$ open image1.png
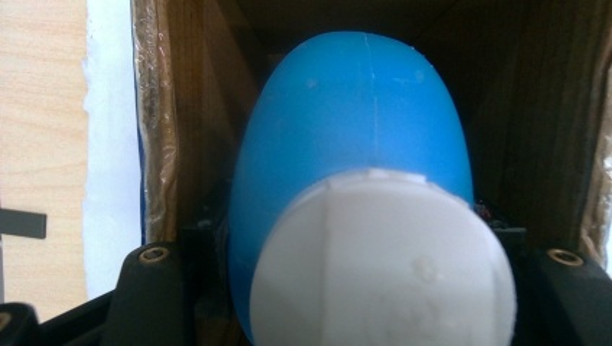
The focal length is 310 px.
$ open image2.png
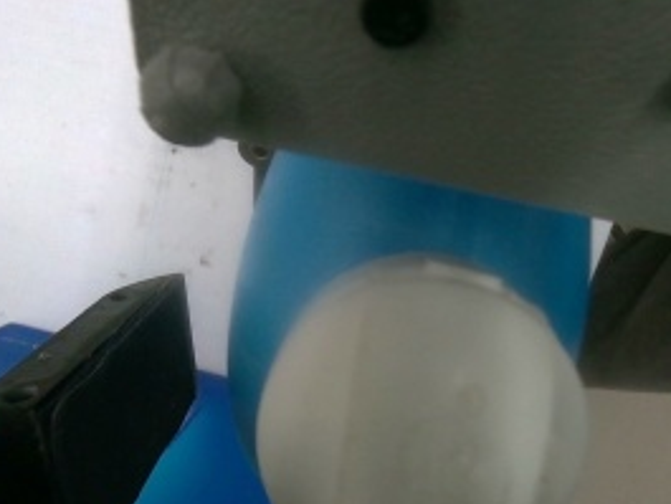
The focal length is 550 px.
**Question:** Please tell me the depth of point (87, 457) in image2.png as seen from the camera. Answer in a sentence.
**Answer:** The camera is 2.8 in from point (87, 457) in image2.png.

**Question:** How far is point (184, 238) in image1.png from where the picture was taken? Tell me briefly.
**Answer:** Maybe 2.9 in.

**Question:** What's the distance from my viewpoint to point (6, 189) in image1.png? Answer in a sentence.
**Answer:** Its depth is about 10.0 in.

